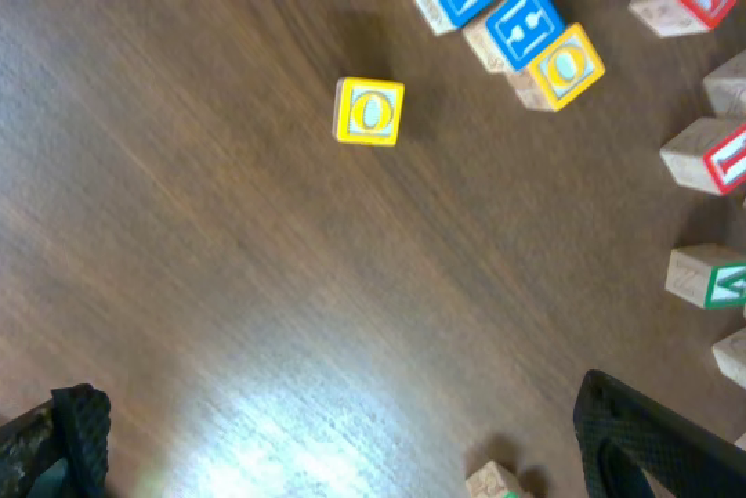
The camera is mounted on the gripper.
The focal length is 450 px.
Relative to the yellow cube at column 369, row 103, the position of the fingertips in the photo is lower.
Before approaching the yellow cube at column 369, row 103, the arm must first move 2 centimeters right and 4 centimeters up.
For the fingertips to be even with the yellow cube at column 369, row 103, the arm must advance 16 centimeters.
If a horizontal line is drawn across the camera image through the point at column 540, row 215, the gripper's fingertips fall below it.
